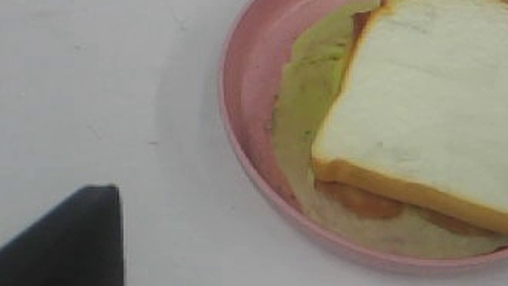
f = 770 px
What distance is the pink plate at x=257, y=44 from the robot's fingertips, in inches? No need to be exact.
13 inches

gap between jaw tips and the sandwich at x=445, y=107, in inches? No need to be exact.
10 inches

